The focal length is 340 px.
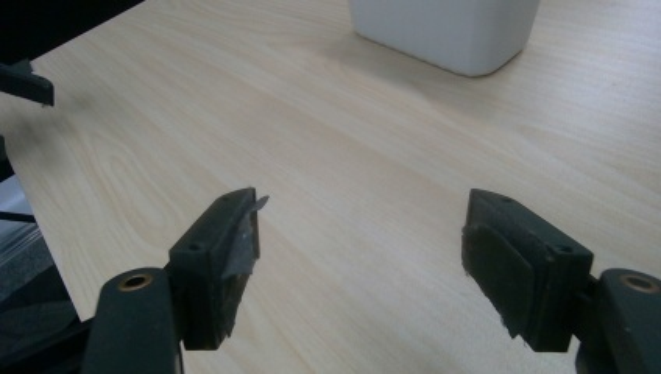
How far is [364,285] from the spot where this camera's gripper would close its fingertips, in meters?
0.068

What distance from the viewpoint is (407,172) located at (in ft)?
0.669

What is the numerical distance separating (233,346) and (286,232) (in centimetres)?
6.4

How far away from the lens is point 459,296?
15.5 centimetres

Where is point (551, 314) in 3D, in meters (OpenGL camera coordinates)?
(0.045, -0.026, -0.068)

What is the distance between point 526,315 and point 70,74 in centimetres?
48.2

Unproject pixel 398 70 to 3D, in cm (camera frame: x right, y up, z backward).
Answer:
(5.4, 9.2, -26.5)

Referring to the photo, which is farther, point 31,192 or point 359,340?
point 31,192

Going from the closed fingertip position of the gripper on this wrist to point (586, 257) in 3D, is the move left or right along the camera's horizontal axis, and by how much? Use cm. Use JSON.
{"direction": "right", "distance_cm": 4.1}

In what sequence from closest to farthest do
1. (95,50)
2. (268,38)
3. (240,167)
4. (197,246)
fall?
(197,246)
(240,167)
(268,38)
(95,50)

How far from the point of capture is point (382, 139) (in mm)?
224

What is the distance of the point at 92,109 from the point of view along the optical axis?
1.068 ft

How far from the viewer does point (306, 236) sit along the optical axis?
0.626ft

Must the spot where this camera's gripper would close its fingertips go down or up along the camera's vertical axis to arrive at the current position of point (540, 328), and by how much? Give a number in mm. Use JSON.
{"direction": "down", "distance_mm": 21}

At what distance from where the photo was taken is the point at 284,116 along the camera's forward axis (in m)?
0.260

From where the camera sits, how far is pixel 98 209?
0.239 metres

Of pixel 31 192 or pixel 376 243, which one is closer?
pixel 376 243

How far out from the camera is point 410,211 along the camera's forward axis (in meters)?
0.188

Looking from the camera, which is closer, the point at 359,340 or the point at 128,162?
the point at 359,340

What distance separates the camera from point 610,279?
0.063 metres

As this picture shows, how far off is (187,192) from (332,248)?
0.375ft

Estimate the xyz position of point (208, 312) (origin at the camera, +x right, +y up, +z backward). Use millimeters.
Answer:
(-24, -25, -68)

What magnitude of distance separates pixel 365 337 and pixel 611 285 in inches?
4.33

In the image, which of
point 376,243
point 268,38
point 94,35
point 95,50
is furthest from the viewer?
point 94,35

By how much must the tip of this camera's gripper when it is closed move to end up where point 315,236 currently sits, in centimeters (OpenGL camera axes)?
(-1.6, -1.9, -7.7)

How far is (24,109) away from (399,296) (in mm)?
422

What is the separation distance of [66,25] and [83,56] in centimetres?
14.7
